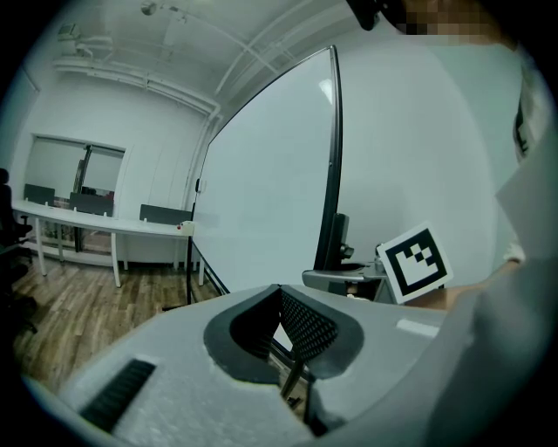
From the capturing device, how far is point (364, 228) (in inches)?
23.35

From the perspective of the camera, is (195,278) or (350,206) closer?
(350,206)

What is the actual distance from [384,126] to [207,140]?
2.707 m

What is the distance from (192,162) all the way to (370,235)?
8.635 ft

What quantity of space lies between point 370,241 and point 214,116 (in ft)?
9.779

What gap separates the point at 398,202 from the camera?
49.1 cm

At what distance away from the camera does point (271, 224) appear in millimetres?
321

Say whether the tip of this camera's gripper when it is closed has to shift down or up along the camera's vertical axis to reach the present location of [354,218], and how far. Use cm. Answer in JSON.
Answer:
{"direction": "up", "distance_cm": 6.9}

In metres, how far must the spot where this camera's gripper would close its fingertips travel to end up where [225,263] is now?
0.449

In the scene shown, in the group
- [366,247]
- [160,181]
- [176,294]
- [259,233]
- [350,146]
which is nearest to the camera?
[259,233]

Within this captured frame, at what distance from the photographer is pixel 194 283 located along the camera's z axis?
162.1 centimetres

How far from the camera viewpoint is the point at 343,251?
195 mm

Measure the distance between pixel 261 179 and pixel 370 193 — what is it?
561 millimetres

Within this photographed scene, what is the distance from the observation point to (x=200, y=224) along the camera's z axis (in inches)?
33.14

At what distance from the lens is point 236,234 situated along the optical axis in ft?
1.423

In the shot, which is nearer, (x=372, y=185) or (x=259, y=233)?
(x=259, y=233)

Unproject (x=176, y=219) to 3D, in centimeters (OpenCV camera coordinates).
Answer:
(-158.6, -3.1, 172.9)

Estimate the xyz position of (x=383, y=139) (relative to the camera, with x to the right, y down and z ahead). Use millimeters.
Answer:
(572, -456, 545)

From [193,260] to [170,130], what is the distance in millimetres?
2292

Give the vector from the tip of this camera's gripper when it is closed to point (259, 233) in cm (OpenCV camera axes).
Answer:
(-6.2, -2.2, 23.5)

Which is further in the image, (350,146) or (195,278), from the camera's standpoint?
(195,278)

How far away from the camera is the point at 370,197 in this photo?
1.932 feet

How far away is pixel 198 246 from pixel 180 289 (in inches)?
45.34

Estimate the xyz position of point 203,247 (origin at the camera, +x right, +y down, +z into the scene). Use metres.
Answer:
(-0.467, 0.160, 0.737)

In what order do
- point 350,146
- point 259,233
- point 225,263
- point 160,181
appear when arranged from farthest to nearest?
point 160,181, point 350,146, point 225,263, point 259,233

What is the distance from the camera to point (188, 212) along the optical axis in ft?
6.081

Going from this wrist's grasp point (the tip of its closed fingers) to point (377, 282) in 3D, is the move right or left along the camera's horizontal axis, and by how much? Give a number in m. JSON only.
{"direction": "right", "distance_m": 0.097}
